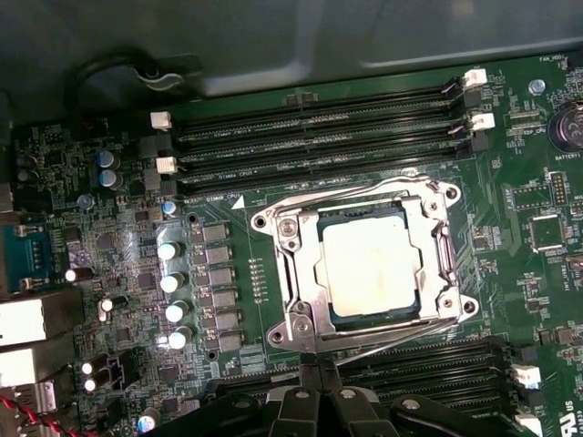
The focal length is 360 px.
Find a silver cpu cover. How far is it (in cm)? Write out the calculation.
Pixel: (365, 252)
Endpoints: (279, 278), (453, 251)
Apparent span = sqrt((453 - 279)^2 + (278 - 251)^2) = 176 px
Real span ≈ 8.3 cm
Distance from the camera = focal length * real span / apparent span = 360 * 8.3 / 176 = 17.0 cm
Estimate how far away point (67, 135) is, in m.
0.174
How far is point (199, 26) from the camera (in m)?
0.126
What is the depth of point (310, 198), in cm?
17.3
